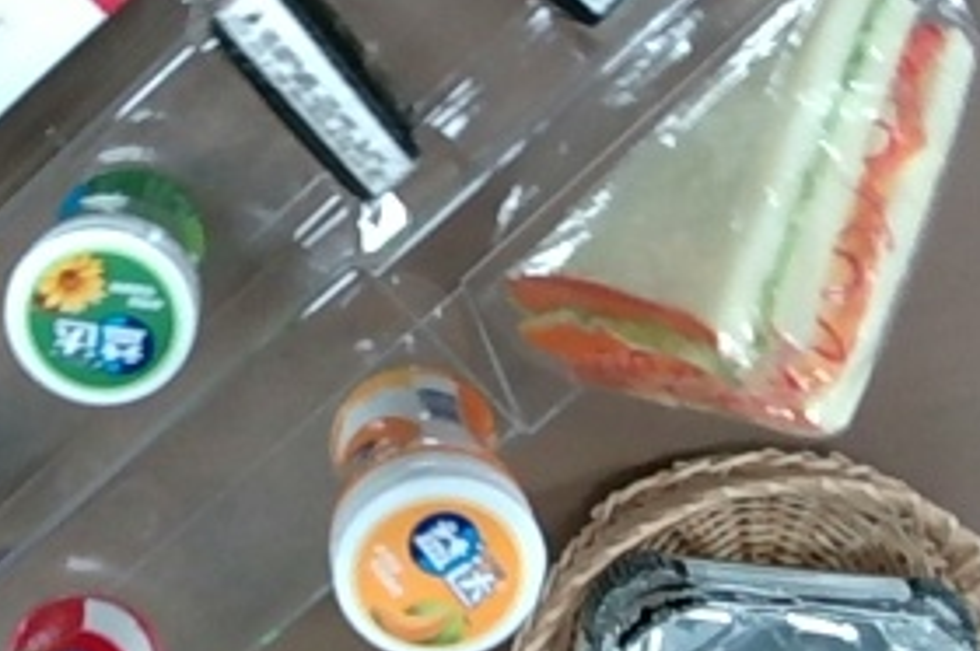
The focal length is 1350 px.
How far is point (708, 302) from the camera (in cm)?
31.0
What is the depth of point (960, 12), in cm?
38.9
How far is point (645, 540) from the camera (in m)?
0.565
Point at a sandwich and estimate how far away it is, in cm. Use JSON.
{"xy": [778, 215], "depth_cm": 32.4}
